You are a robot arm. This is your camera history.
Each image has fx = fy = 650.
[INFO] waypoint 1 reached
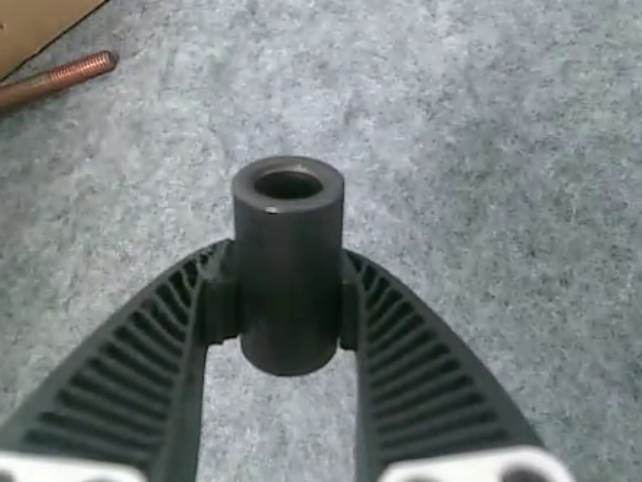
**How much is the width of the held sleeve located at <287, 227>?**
1.9 centimeters

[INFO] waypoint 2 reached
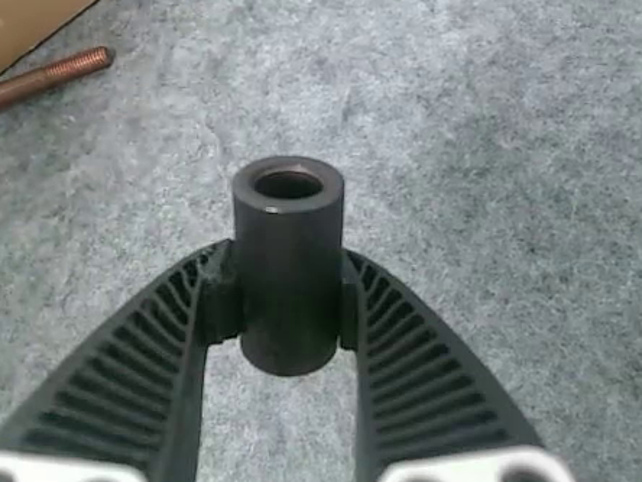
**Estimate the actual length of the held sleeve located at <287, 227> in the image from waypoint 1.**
4.1 centimeters

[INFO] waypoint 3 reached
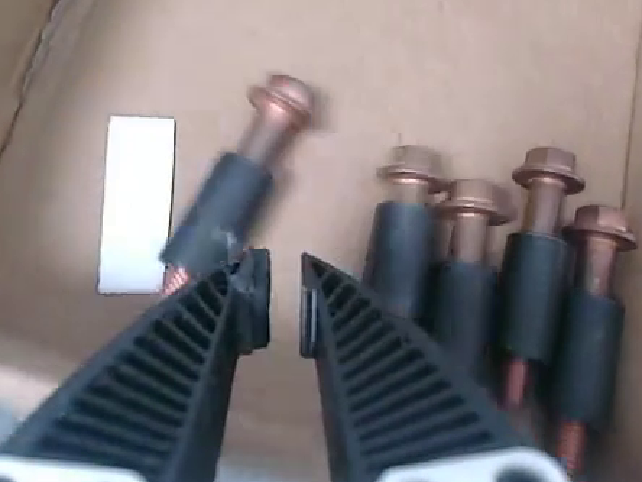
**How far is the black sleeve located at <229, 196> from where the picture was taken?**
17.8 centimeters

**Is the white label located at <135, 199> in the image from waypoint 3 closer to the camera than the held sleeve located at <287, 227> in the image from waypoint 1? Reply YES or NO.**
NO

